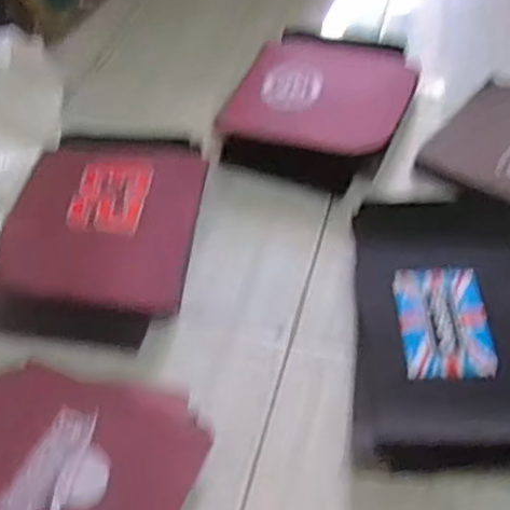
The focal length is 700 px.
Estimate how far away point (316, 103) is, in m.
0.907
